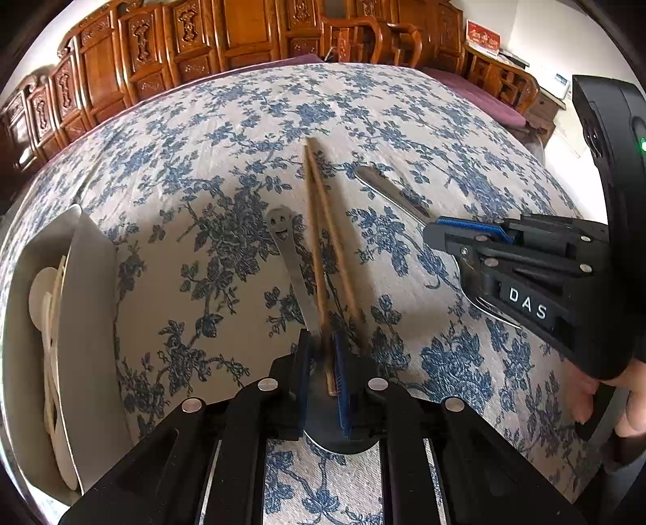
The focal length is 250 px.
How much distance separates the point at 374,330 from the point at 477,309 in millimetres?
74

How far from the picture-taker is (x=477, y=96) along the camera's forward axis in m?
0.631

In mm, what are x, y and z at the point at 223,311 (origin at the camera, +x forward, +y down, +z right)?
(137, 22, -58)

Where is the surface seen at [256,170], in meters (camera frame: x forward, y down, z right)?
(0.197, -0.090, -0.057)

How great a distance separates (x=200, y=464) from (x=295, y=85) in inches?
17.48

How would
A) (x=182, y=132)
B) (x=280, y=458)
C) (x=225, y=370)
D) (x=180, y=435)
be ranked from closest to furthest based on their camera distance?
(x=180, y=435)
(x=280, y=458)
(x=225, y=370)
(x=182, y=132)

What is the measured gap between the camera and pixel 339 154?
211 millimetres

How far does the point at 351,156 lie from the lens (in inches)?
8.29

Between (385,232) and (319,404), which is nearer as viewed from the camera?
(319,404)

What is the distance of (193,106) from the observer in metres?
0.289

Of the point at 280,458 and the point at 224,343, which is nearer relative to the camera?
the point at 280,458

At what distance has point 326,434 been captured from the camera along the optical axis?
0.103 metres

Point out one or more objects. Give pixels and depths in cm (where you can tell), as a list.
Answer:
- spoon (291, 263): 15.4 cm
- white tray (93, 323)
- tabletop (404, 121): 25.7 cm

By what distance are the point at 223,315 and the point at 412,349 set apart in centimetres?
11.1

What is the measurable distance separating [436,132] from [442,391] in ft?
0.949

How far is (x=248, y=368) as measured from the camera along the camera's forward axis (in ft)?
0.402

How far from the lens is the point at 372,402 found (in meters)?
0.071

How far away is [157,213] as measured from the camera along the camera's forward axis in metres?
0.175
